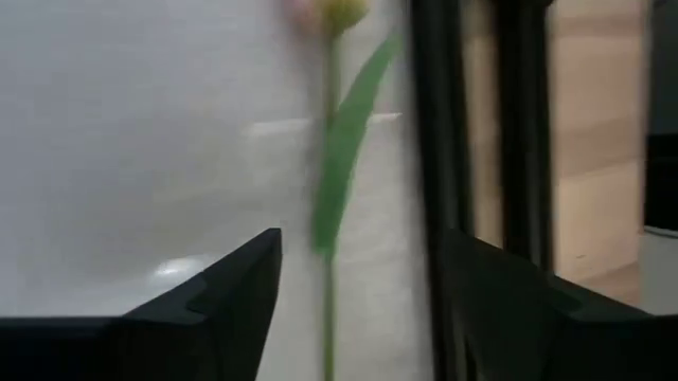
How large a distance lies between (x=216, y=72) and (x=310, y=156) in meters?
0.058

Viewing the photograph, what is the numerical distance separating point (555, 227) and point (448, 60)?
12.7 cm

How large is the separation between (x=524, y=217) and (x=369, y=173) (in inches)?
4.13

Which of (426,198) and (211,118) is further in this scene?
(426,198)

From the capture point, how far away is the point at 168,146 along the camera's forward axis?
0.151m

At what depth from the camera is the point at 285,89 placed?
6.51 inches

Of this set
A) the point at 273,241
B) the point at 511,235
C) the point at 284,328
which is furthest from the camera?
the point at 511,235

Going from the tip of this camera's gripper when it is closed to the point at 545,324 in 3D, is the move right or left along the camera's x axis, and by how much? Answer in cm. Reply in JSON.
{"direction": "right", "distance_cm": 2.7}

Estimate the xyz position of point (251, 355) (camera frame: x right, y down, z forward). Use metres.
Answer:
(-0.020, 0.038, 0.078)

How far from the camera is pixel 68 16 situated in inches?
5.31

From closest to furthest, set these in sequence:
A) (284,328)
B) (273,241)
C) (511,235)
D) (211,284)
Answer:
(211,284)
(273,241)
(284,328)
(511,235)

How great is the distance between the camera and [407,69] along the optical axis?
184 mm

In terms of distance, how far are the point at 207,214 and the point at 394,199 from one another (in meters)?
0.097

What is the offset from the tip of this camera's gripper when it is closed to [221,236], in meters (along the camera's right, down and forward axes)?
(-0.065, 0.005, 0.052)

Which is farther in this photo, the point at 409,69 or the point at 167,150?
the point at 409,69

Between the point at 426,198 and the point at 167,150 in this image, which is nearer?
the point at 167,150

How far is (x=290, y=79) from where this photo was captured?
6.54 inches

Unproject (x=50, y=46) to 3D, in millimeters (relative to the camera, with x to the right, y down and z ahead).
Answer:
(-113, -55, 134)

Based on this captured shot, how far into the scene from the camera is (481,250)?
8.6 centimetres

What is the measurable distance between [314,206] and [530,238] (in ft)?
0.453

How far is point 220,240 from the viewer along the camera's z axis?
0.161 meters

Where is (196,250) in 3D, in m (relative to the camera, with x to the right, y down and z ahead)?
(-0.065, 0.029, 0.158)

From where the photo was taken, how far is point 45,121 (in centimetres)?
13.5

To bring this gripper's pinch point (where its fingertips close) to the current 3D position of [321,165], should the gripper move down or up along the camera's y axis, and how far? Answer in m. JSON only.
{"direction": "up", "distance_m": 0.029}

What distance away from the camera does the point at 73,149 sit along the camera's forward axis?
0.139 m

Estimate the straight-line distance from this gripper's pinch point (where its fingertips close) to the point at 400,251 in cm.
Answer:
9.0

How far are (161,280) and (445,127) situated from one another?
6.42 inches
